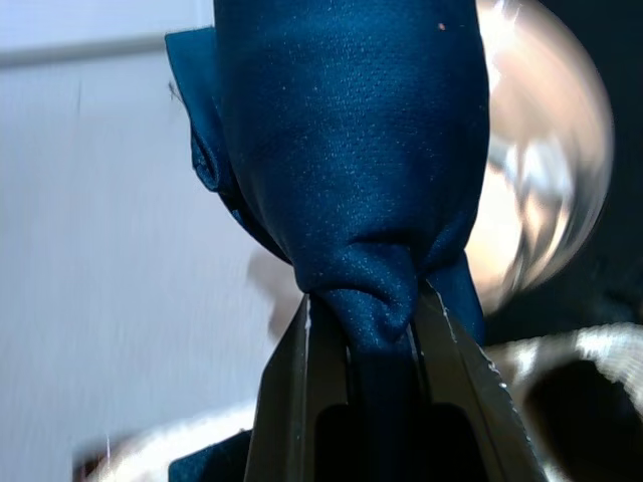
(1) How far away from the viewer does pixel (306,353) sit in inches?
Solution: 3.2
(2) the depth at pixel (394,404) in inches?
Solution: 3.2
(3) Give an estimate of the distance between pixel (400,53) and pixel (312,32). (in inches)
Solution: 0.8
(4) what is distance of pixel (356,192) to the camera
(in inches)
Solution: 3.4
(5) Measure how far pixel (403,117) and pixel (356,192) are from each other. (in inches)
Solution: 0.7
